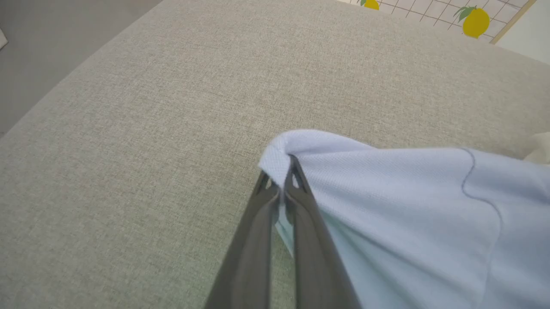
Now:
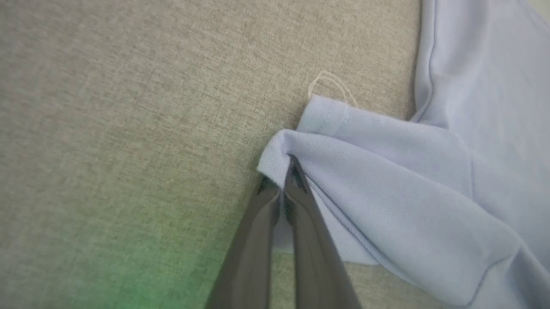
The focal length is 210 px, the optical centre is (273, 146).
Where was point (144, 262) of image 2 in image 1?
out of view
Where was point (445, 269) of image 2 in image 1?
out of view
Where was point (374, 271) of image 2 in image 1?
out of view
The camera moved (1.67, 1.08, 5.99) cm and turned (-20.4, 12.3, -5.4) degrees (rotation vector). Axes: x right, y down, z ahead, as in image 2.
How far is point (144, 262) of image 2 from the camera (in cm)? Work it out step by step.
Same point in image 1: out of view, so can't triangulate
Depth ≈ 7.8 cm
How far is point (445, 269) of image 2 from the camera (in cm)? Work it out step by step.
Same point in image 1: out of view, so can't triangulate
Depth ≈ 11.0 cm
